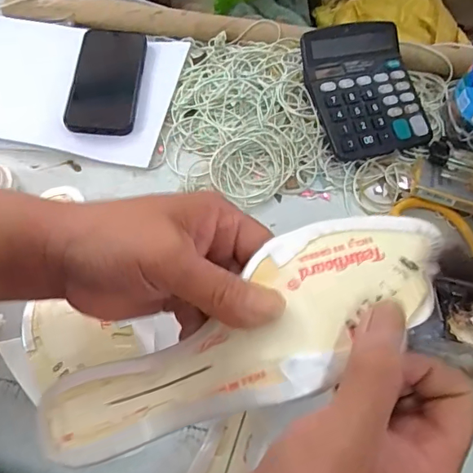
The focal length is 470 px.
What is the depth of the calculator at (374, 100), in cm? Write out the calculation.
Edge pixels: (339, 24), (385, 154)
Real span ≈ 14.6 cm
Apparent span = √((385 - 339)² + (154 - 24)²) = 138 px
Distance from the camera = focal length · real span / apparent span = 470 · 14.6 / 138 = 49.7 cm
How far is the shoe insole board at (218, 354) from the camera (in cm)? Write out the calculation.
Edge pixels: (65, 465), (432, 223)
Real span ≈ 23.7 cm
Apparent span = √((432 - 65)² + (465 - 223)²) = 440 px
Distance from the camera = focal length · real span / apparent span = 470 · 23.7 / 440 = 25.3 cm
